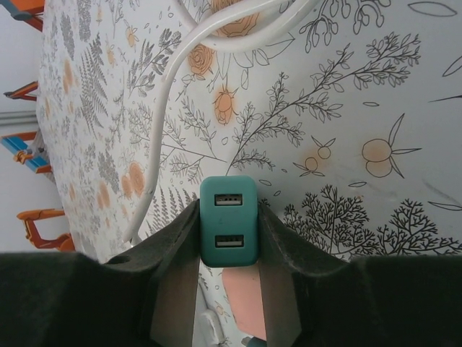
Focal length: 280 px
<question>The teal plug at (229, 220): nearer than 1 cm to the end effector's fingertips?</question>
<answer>No</answer>
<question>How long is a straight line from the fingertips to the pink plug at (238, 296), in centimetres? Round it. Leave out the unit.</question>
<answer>5</answer>
